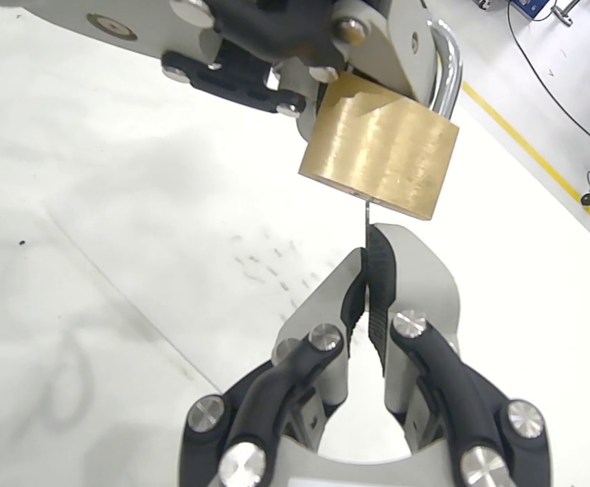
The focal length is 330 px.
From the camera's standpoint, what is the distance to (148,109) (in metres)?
0.281

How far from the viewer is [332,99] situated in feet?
0.357

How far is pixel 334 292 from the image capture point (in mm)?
104

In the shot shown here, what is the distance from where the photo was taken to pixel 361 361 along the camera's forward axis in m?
0.240

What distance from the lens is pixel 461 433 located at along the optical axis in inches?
2.35

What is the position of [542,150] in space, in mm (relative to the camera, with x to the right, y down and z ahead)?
(1548, -589, 1796)

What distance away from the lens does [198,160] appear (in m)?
0.274

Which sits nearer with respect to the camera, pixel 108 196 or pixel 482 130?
pixel 108 196

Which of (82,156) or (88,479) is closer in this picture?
(88,479)

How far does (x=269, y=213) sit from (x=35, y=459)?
20.4cm

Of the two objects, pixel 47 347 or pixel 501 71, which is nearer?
pixel 47 347

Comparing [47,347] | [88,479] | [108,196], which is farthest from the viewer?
[108,196]

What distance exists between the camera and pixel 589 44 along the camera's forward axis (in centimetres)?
290.5

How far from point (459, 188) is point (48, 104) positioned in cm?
37.8

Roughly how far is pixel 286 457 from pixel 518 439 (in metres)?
0.049

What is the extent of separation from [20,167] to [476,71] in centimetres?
244.4

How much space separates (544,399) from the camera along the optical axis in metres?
0.265

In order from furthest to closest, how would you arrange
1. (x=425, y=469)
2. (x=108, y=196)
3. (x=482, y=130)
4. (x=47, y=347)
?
(x=482, y=130) → (x=108, y=196) → (x=47, y=347) → (x=425, y=469)

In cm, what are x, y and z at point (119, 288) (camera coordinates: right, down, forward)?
(-10.8, 2.9, 22.5)

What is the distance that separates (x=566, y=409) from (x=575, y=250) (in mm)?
207

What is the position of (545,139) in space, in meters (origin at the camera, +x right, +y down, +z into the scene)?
(1.617, -0.682, 1.857)

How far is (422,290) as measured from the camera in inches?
3.65

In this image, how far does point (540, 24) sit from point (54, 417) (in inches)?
160.62
